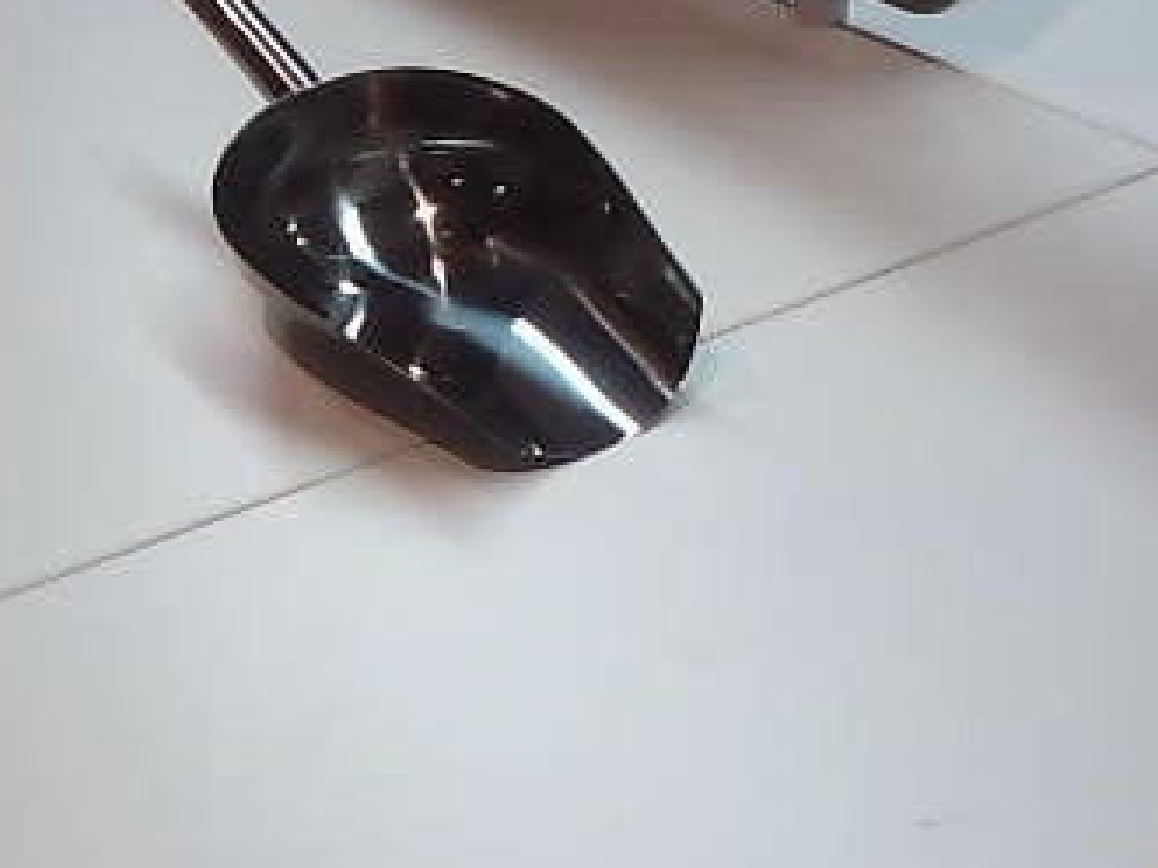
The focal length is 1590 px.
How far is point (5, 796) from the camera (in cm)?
36.2
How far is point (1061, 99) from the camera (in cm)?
62.9
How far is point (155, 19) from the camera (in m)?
0.787
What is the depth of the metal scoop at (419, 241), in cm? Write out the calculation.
Physical size ≈ 16.3 cm
Endpoints: (222, 151), (689, 366)
Size in the image = √((689 - 222)² + (366 - 151)²) = 514 px
Depth = focal length × physical size / size in the image = 1590 × 16.3 / 514 = 50.4 cm
